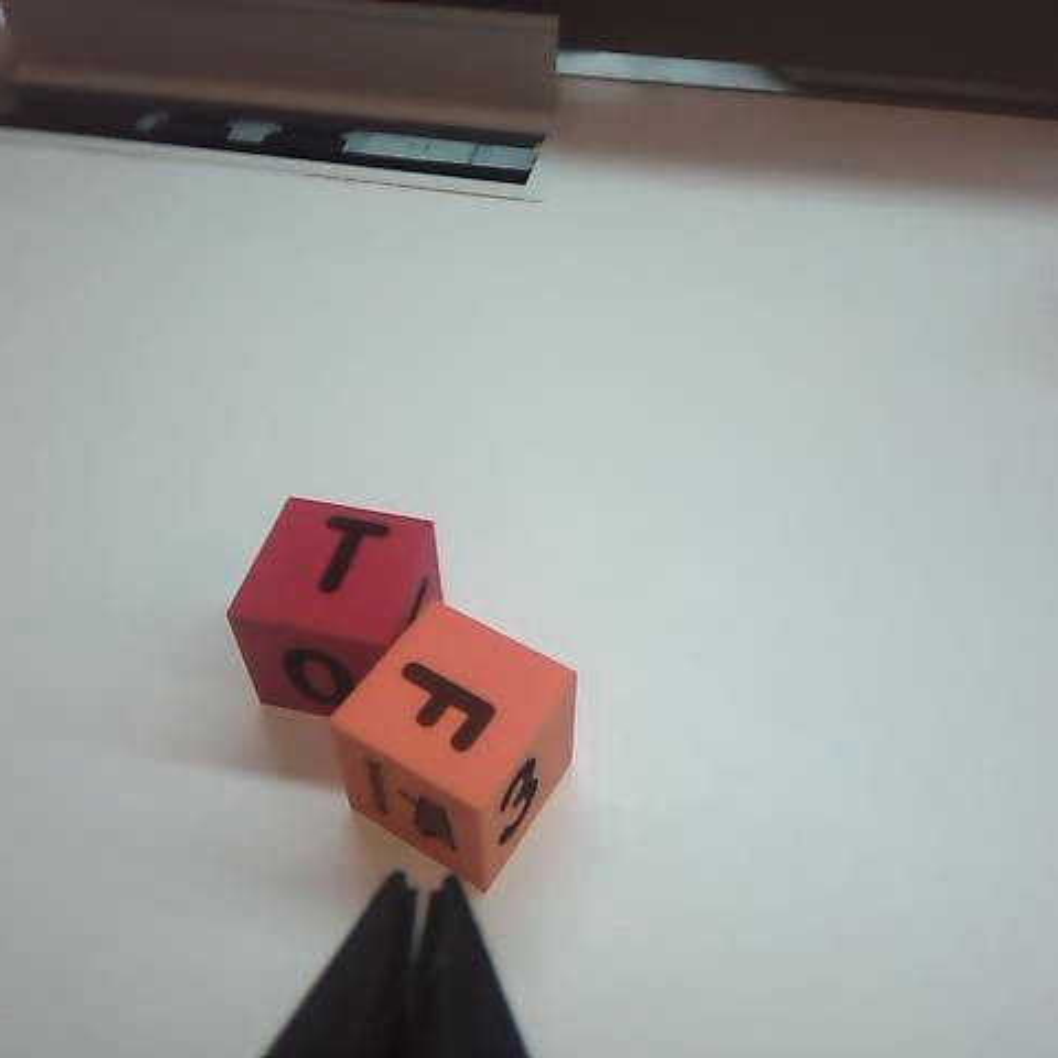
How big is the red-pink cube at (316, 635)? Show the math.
True size ≈ 7.3 cm
Opposite edges: (279, 706), (383, 512)
Size in pixels = √((383 - 279)² + (706 - 512)²) = 220 px
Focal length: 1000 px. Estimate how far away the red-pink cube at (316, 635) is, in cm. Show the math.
Distance = focal length · true size / size in pixels = 1000 · 7.3 / 220 = 33.2 cm
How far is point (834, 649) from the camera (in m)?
0.350
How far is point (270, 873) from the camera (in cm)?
29.8
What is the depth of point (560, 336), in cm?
47.1
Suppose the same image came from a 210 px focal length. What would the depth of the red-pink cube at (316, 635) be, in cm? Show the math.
Distance = focal length · true size / size in pixels = 210 · 7.3 / 220 = 7.0 cm
